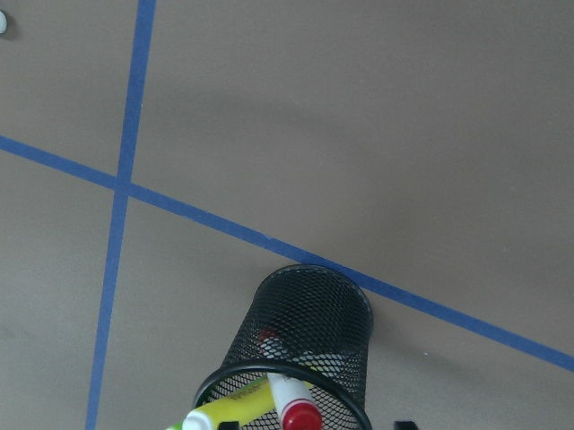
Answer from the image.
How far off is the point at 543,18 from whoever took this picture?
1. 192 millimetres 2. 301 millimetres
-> 1. 192 millimetres
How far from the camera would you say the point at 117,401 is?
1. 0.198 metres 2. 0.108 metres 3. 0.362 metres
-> 3. 0.362 metres
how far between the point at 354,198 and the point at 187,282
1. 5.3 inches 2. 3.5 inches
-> 1. 5.3 inches
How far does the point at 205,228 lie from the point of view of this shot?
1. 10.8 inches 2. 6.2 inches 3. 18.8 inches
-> 1. 10.8 inches
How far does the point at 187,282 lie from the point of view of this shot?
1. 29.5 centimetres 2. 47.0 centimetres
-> 1. 29.5 centimetres
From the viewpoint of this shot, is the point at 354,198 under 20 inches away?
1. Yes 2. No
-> 1. Yes
